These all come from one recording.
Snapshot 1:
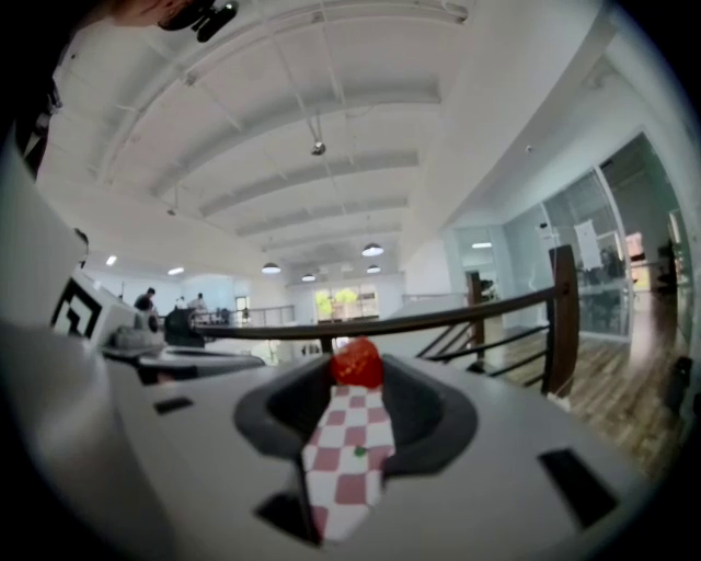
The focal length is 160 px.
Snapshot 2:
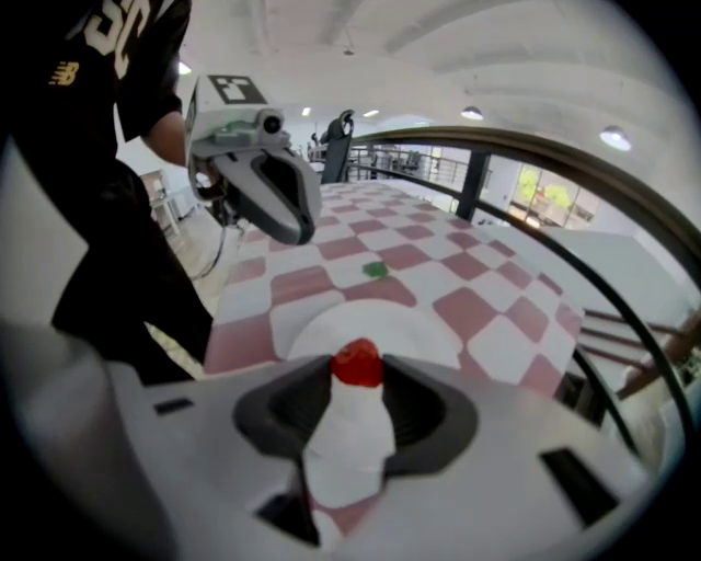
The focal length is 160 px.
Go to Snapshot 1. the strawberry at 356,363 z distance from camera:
11 centimetres
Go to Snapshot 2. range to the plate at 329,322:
16 centimetres
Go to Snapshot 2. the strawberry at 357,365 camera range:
10 centimetres
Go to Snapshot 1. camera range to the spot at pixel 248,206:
380 centimetres
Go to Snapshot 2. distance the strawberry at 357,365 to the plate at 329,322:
7 centimetres
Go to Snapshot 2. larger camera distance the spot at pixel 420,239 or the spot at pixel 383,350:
the spot at pixel 420,239
